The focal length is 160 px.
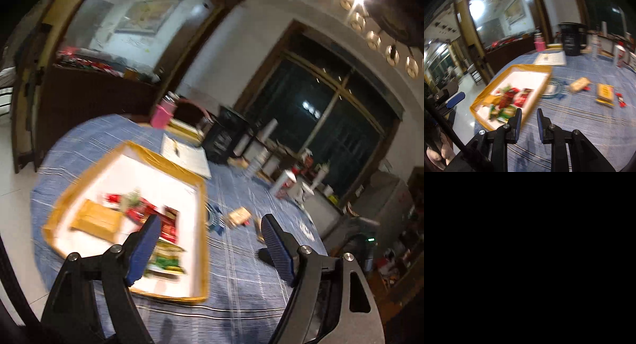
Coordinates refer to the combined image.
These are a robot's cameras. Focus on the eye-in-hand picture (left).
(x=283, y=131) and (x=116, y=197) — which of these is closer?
(x=116, y=197)

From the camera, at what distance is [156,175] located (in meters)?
0.39

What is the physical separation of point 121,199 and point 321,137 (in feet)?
6.38

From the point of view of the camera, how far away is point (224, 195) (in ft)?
1.68

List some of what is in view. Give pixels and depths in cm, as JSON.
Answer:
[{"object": "blue tablecloth", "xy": [238, 265], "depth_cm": 29.6}, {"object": "gold-edged tray", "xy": [203, 211], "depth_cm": 32.0}]

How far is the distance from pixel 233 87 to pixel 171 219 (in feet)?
5.96

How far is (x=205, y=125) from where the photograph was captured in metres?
0.76

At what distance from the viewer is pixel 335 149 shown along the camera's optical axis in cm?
146.0

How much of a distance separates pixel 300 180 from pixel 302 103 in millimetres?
895

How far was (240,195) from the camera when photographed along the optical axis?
57.6 cm

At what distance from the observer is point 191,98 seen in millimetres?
1891

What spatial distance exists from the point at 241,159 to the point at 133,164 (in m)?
0.73

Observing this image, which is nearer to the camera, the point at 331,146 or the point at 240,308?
the point at 240,308

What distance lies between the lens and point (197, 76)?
1.78 m

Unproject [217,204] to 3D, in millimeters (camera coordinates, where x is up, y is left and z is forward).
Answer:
(-84, -21, 447)

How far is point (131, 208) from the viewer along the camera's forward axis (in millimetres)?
244

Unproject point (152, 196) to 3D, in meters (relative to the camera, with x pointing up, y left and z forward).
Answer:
(-0.046, 0.122, 0.324)

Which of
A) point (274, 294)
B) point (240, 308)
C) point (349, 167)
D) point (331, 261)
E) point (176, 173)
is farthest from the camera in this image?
point (349, 167)
